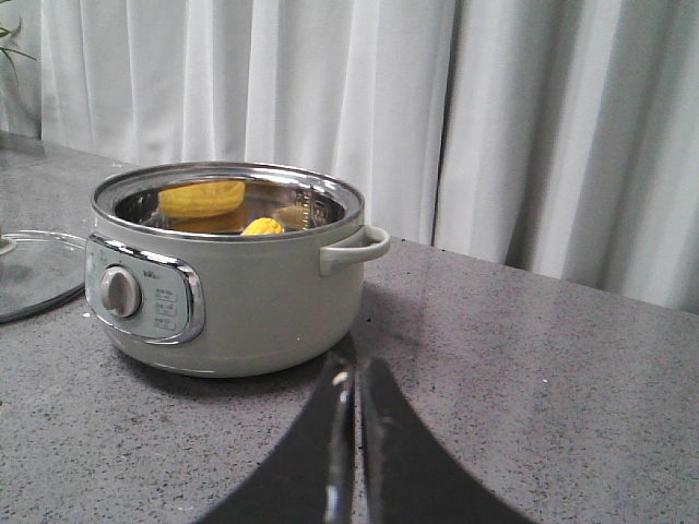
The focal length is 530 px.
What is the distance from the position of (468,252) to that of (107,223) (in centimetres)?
49.5

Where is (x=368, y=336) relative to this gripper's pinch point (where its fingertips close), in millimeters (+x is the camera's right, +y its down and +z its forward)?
(14, 54, 416)

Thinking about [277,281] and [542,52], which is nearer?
[277,281]

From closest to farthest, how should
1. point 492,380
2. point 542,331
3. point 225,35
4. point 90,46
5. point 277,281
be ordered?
1. point 277,281
2. point 492,380
3. point 542,331
4. point 225,35
5. point 90,46

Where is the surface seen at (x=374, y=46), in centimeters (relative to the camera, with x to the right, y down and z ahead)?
(2.8, -28.7, 75.3)

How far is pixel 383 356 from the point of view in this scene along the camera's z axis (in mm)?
503

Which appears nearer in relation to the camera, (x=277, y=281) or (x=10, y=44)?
(x=277, y=281)

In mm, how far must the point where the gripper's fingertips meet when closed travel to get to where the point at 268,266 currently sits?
289

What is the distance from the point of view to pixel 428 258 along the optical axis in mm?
738

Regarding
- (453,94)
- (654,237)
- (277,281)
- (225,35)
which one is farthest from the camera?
(225,35)

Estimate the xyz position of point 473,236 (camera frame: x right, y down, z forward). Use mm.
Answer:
(168, -20, 752)

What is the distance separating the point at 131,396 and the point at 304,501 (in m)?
0.401

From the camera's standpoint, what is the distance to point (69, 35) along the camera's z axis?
1.099 m

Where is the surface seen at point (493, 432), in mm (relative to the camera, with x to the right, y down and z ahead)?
(107, 140, 414)

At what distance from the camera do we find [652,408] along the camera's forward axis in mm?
456

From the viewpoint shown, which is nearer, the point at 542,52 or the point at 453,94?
the point at 542,52

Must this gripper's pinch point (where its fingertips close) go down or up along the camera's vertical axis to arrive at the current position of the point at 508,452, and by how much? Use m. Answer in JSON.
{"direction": "down", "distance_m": 0.116}

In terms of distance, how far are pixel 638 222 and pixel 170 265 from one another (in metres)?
0.566

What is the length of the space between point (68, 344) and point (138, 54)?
69.4cm

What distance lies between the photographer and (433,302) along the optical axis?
2.023 ft

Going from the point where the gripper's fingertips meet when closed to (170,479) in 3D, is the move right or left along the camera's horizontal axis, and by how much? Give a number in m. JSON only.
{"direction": "left", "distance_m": 0.119}

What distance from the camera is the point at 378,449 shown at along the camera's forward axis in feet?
0.258

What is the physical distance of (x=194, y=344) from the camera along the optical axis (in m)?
0.411

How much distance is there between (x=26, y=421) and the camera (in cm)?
38.8

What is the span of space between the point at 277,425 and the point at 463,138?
18.79 inches

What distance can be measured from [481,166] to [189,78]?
56.2 cm

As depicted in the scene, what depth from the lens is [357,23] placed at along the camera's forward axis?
0.762 m
